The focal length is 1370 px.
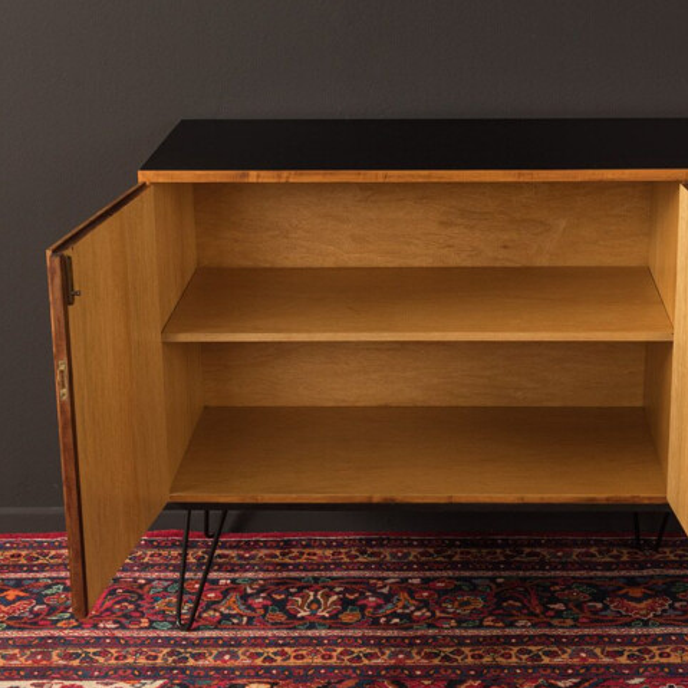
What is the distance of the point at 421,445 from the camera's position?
3408 millimetres

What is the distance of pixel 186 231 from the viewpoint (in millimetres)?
3417

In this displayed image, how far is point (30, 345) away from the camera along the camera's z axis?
12.2ft

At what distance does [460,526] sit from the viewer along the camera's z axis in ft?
12.4

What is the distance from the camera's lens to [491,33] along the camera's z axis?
345 centimetres

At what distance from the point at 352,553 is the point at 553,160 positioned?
1248 millimetres

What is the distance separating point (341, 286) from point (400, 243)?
0.75ft

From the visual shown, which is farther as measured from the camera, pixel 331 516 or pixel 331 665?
pixel 331 516

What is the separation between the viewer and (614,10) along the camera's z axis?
3.42 meters

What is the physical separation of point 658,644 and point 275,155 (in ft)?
4.69

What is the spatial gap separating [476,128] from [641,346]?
2.40 ft

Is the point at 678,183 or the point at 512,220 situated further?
the point at 512,220

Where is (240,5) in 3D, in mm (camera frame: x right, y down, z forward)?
(-258, -849, 3451)

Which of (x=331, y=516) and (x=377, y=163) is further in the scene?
(x=331, y=516)

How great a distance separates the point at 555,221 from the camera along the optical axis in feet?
11.4

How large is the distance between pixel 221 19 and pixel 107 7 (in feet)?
0.95

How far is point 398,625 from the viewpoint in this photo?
3.27m

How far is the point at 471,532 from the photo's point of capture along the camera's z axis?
3.76m

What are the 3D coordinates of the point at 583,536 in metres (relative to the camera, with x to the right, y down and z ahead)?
(0.66, 0.53, 3.73)

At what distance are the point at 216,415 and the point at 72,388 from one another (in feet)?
4.05

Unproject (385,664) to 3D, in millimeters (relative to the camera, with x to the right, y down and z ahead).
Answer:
(94, 726, 3094)
